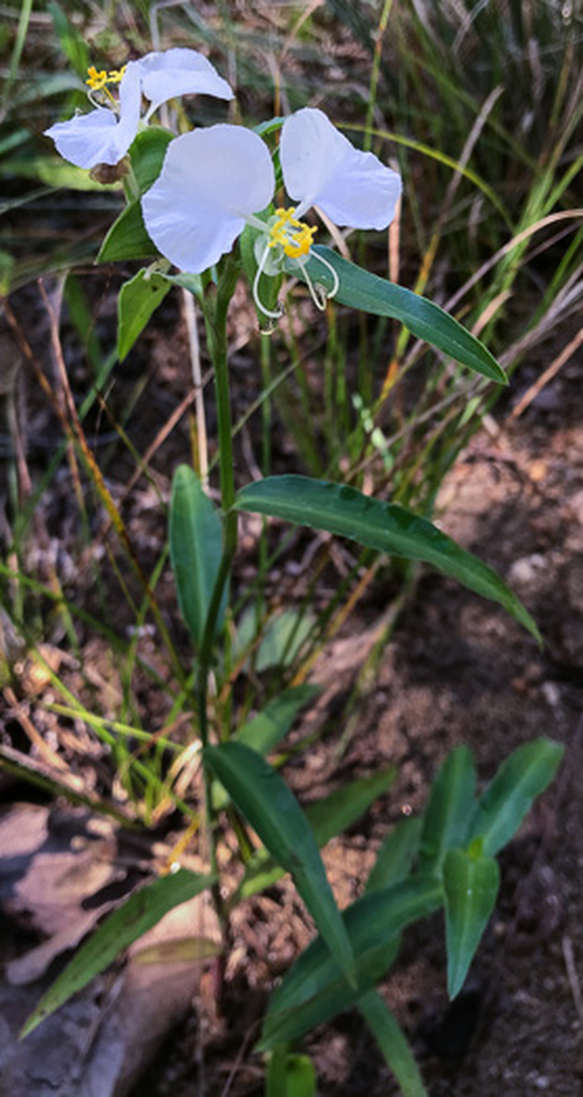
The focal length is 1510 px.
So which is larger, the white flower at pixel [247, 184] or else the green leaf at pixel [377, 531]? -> Going by longest dimension, the larger of the white flower at pixel [247, 184] and the green leaf at pixel [377, 531] is the green leaf.
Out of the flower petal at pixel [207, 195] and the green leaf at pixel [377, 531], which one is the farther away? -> Seen from the camera, of the flower petal at pixel [207, 195] and the green leaf at pixel [377, 531] the further one is the green leaf.
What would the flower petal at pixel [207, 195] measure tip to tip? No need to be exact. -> The maximum extent of the flower petal at pixel [207, 195] is roughly 29 mm.
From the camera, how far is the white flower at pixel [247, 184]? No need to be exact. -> The depth of the white flower at pixel [247, 184] is 292 mm.
